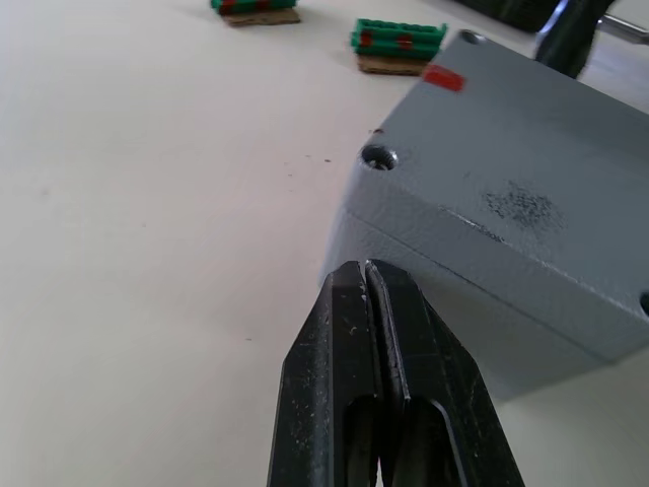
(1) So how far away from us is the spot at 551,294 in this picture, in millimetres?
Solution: Close to 81 millimetres.
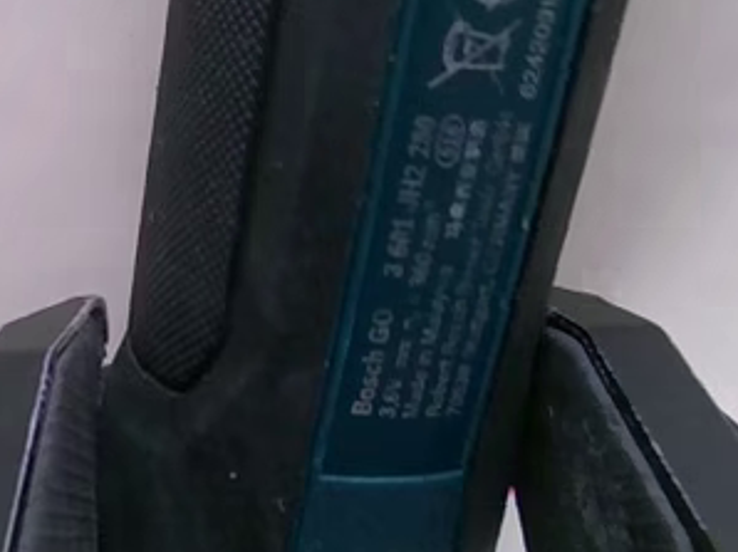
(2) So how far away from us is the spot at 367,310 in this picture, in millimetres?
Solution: Close to 73 millimetres.
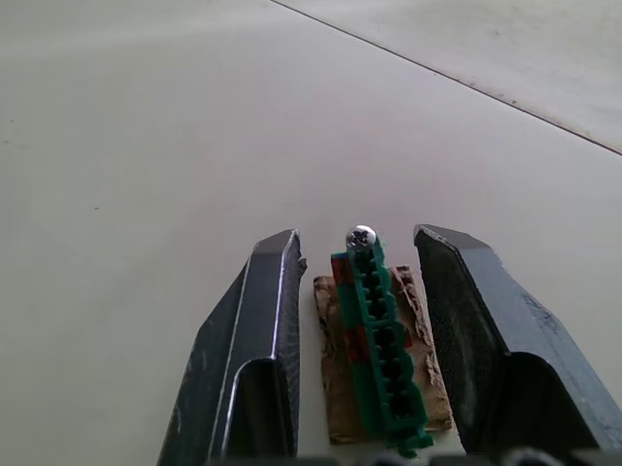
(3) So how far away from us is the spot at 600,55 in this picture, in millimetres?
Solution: Close to 163 millimetres.
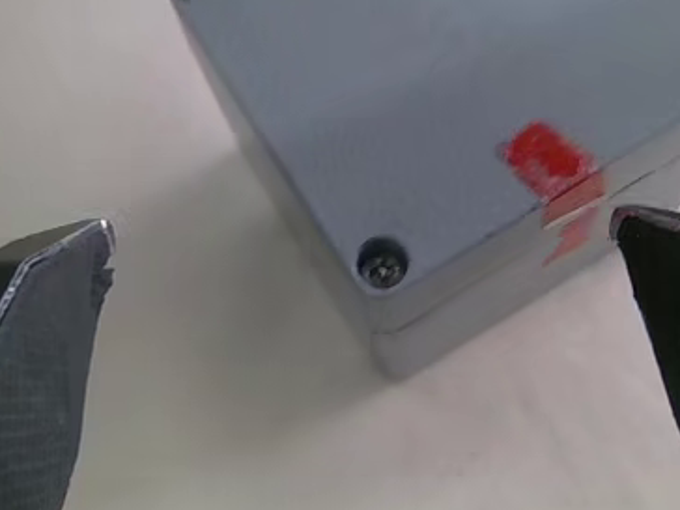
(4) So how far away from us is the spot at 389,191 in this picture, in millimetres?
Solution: Close to 105 millimetres.
